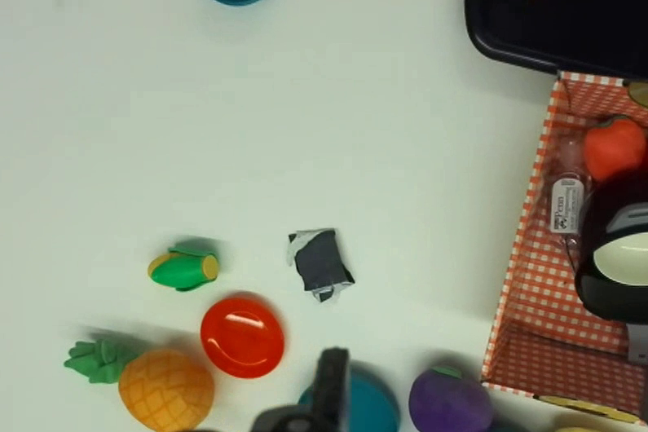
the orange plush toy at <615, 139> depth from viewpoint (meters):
0.47
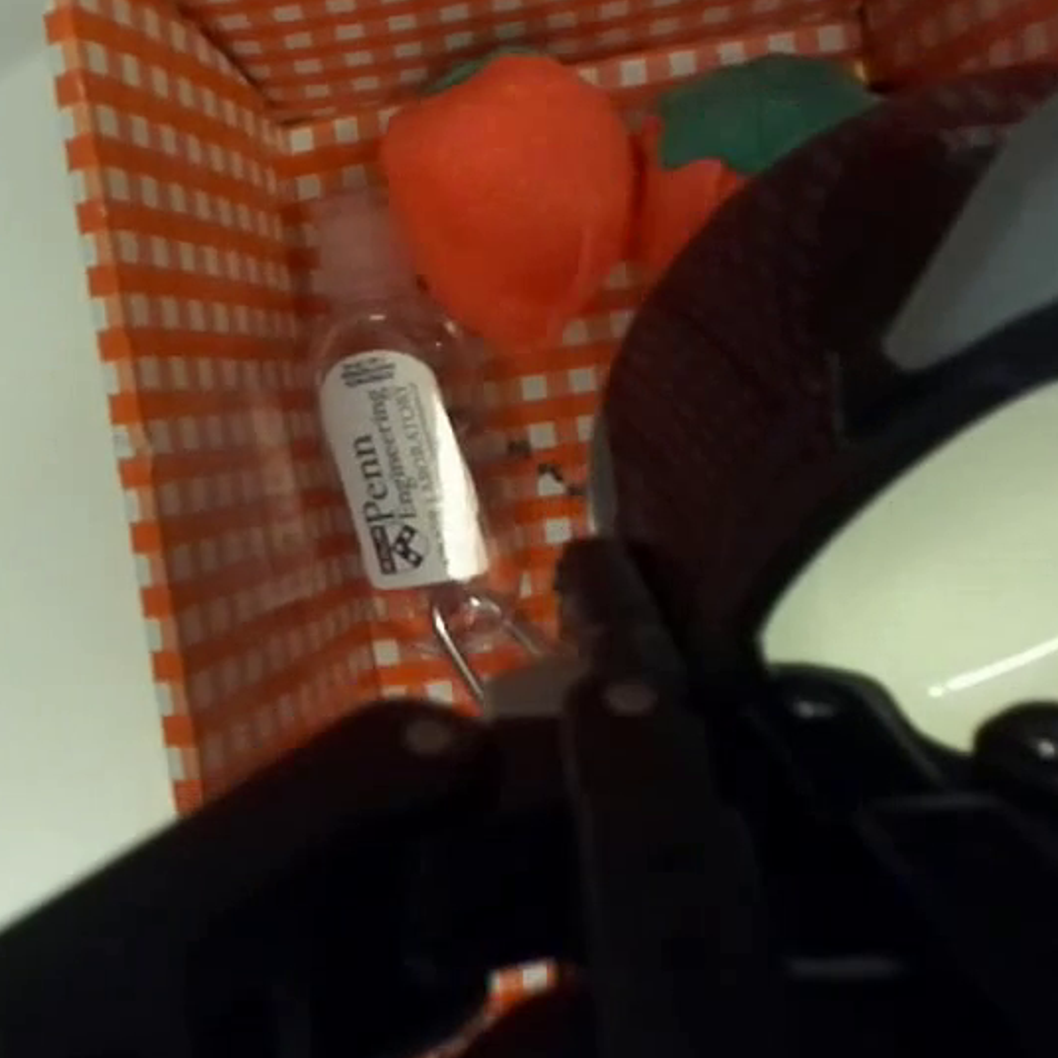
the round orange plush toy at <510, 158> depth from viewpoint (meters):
0.28
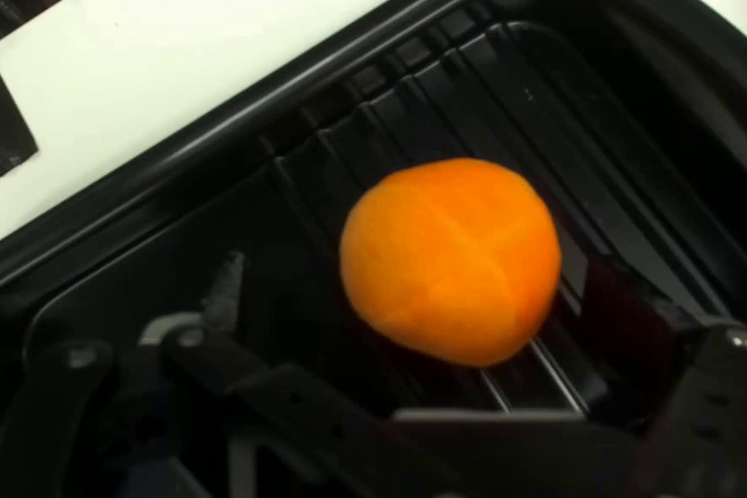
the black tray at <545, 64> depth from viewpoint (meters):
0.20
